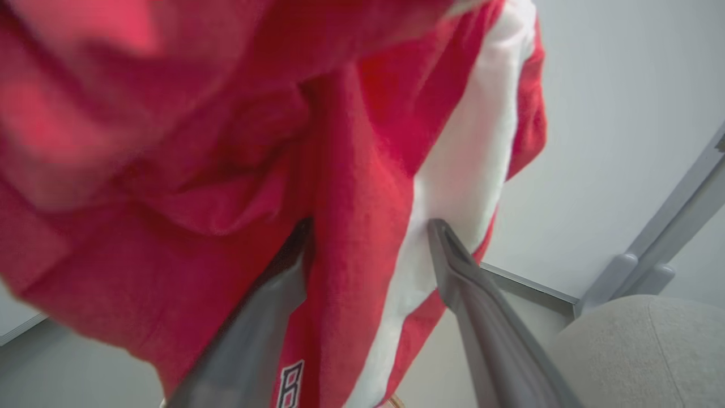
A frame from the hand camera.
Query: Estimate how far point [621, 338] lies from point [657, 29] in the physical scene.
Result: approx. 44 centimetres
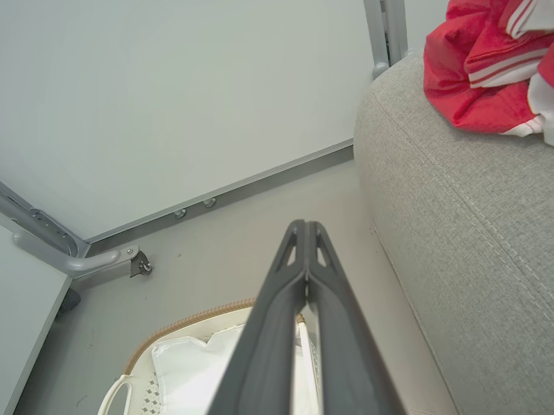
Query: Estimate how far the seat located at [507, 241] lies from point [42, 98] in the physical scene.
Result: approx. 82 centimetres
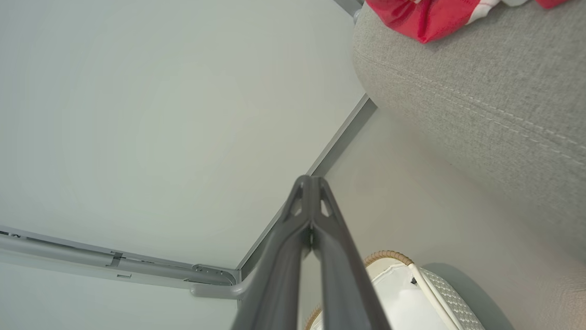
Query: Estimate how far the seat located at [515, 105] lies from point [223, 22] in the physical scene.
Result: approx. 57 centimetres
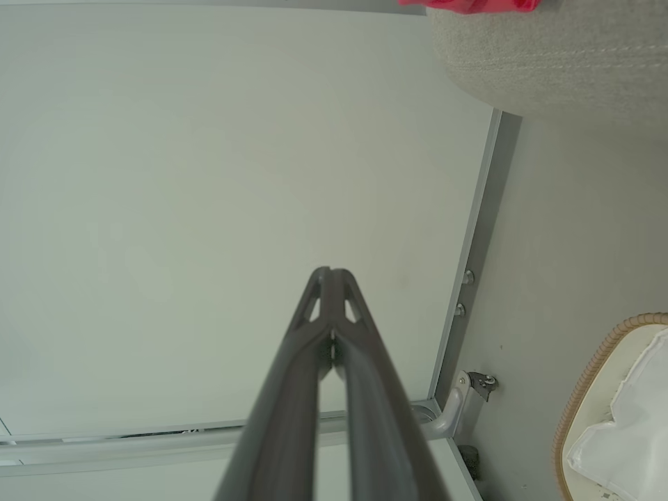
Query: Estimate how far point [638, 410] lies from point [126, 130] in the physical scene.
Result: approx. 83 centimetres
